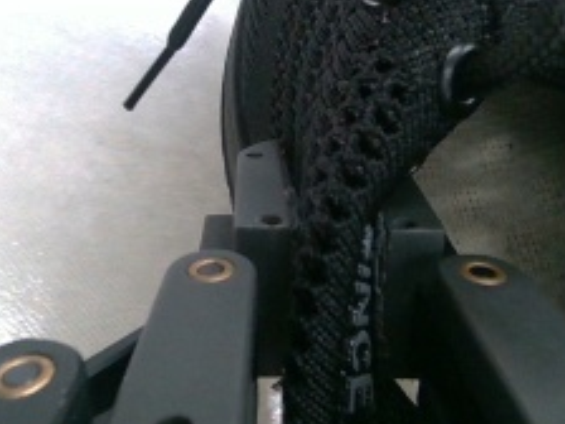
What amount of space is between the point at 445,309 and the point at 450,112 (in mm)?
29

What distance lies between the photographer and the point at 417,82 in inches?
3.14

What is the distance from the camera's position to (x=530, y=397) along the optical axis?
5.5 cm

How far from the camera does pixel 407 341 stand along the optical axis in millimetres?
81

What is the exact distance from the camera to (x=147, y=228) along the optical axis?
370 millimetres

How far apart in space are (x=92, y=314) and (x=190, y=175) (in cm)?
13.1

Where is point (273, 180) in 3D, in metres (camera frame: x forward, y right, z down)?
(0.096, -0.002, -0.006)

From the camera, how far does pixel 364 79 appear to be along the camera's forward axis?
82 mm

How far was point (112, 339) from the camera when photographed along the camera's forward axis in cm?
32.4

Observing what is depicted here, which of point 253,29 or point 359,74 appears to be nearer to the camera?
point 359,74

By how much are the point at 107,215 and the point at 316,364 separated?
12.05 inches

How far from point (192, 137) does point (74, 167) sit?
101mm

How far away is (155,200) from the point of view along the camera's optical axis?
384mm

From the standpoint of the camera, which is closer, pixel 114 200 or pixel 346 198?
pixel 346 198

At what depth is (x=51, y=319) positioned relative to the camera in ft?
1.015

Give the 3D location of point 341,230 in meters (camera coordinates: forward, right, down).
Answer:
(0.078, 0.008, 0.003)

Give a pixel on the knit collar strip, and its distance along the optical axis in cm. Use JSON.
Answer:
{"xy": [339, 311], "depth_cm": 7.7}

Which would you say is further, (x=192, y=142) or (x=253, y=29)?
(x=192, y=142)
